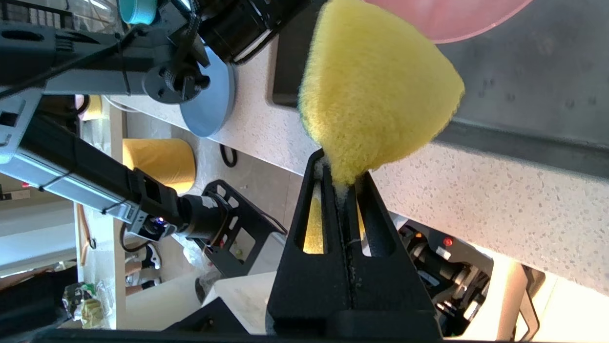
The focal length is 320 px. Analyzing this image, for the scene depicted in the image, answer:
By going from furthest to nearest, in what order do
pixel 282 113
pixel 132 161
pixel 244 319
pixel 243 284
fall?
pixel 132 161
pixel 282 113
pixel 243 284
pixel 244 319

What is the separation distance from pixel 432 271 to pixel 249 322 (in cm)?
89.3

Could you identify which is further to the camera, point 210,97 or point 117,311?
point 117,311

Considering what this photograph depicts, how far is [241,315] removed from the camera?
1.017 ft

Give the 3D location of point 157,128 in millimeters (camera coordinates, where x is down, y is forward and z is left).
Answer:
(-398, 2895, 1352)

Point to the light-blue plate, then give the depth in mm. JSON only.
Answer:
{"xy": [212, 106], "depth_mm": 649}

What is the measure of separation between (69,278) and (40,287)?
19.6 cm

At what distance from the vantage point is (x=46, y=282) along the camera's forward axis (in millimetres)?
2680

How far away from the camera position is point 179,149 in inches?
95.32

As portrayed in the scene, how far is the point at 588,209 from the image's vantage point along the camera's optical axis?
27.7 cm

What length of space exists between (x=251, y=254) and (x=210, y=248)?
0.388ft

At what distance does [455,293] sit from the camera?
1.018m

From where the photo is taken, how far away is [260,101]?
561mm

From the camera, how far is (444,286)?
3.263ft

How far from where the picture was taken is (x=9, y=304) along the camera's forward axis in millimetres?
2510

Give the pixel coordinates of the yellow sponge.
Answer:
(377, 84)

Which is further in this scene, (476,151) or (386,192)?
(386,192)

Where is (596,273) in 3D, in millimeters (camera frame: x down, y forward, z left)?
(92, 279, -262)

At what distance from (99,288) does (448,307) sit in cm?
147.4
